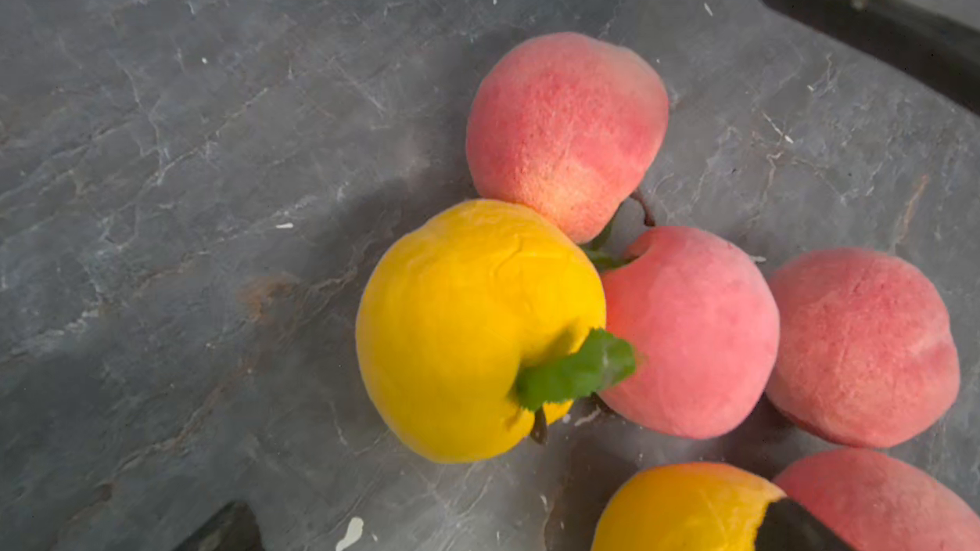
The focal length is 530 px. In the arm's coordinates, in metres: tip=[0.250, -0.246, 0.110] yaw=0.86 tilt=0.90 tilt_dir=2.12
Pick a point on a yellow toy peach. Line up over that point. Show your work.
Yellow toy peach: pixel (482, 331)
Where the gripper would land: (402, 484)
Gap right in the picture ≈ 0.006 m
Gap up in the picture ≈ 0.039 m
Picture right, in the arm's axes = (cos(yaw), sin(yaw)) = (cos(0.86), sin(0.86)) = (0.652, 0.758)
Picture up, in the arm's axes = (-sin(yaw), cos(yaw)) = (-0.758, 0.652)
Move = gap right · picture right + gap up · picture up = 0.006 · (0.652, 0.758) + 0.039 · (-0.758, 0.652) = (-0.026, 0.030) m
Target = tip + move = (0.250, -0.246) + (-0.026, 0.030) = (0.224, -0.216) m
Length of the move = √((-0.026)² + 0.030²) = 0.040 m
Lined up before the move (within 0.02 m)? 0.040 ≥ 0.02, so no
